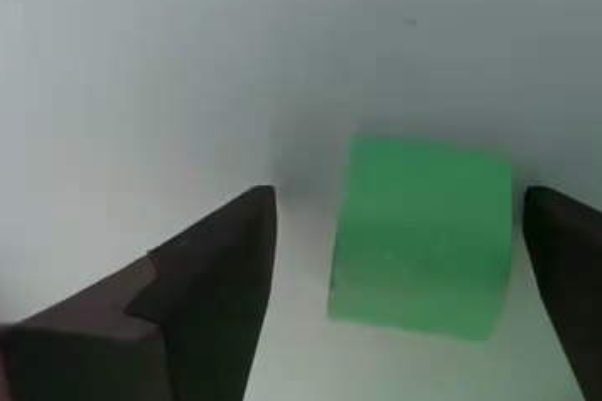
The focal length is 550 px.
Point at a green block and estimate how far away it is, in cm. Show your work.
Position in the image: (425, 221)
Edges: (412, 328), (439, 145)
Apparent size = sqrt((439 - 412)^2 + (328 - 145)^2) = 185 px
True size ≈ 3.3 cm
Depth = focal length * true size / apparent size = 550 * 3.3 / 185 = 9.8 cm
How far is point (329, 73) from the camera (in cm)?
10.0
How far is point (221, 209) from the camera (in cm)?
9.3
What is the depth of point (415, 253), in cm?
9.0
